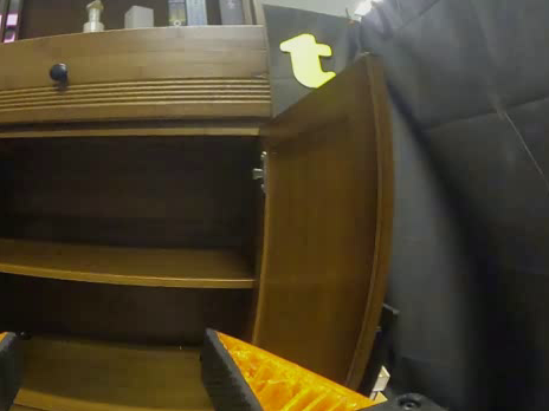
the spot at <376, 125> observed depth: 8.3 in
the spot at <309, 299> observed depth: 12.5 in
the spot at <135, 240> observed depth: 32.5 in
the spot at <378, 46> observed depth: 52.4 in
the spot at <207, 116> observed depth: 18.5 in
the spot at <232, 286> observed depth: 20.4 in
